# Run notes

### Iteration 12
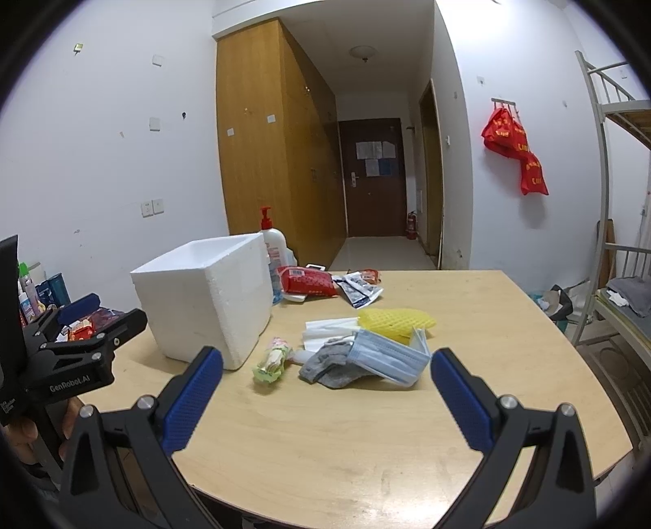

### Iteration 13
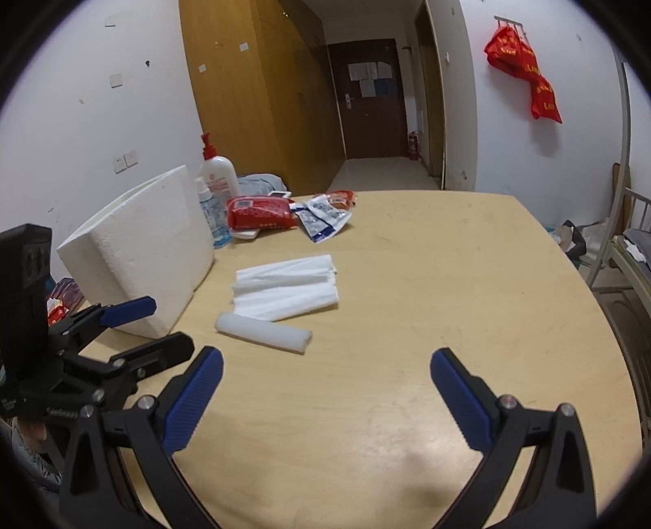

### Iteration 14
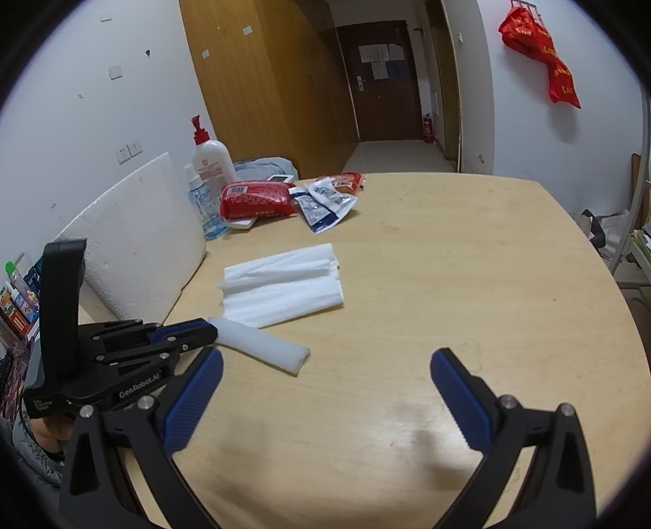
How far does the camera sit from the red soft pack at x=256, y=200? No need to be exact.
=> 34 centimetres.
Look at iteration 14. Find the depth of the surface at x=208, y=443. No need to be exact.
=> 14 centimetres.
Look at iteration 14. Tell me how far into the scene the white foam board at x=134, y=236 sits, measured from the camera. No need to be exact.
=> 21 centimetres.
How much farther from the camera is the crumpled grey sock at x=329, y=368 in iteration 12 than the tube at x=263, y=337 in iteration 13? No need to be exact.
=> 7 centimetres.
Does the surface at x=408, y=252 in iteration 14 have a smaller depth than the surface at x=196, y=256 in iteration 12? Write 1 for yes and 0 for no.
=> 1
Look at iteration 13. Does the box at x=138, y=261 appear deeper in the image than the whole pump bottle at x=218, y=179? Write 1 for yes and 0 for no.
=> 0
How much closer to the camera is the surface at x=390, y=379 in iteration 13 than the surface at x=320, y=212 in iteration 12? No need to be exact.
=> 235 centimetres.
